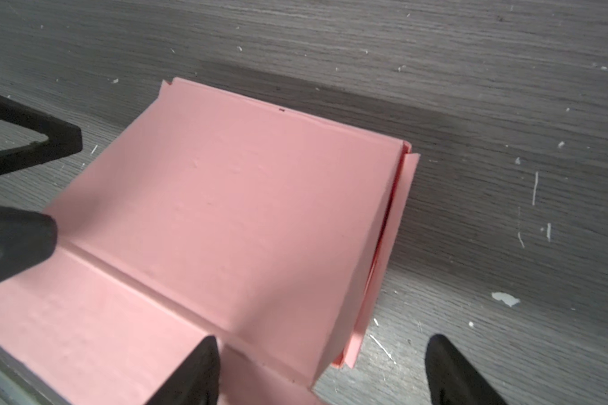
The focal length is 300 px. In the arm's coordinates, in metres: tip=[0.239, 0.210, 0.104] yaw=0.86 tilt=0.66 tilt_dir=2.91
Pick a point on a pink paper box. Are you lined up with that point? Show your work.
Pink paper box: pixel (229, 221)
Spot straight below the gripper: (326, 344)
Offset right in the image ~ -0.046 m
Offset up in the image ~ 0.037 m
Image right, in the arm's axes = (cos(yaw), sin(yaw)) = (cos(0.86), sin(0.86)) = (0.652, 0.758)
Image up, in the arm's axes = (-sin(yaw), cos(yaw)) = (-0.758, 0.652)
Move = offset right * image right + offset up * image up = -0.046 * (0.652, 0.758) + 0.037 * (-0.758, 0.652) = (-0.058, -0.011) m
New position = tip + move = (0.239, 0.210) + (-0.058, -0.011) = (0.181, 0.199) m
Length of the move = sqrt((-0.058)**2 + (-0.011)**2) = 0.059 m
Lined up (within 0.02 m)? 0.059 >= 0.02, so no
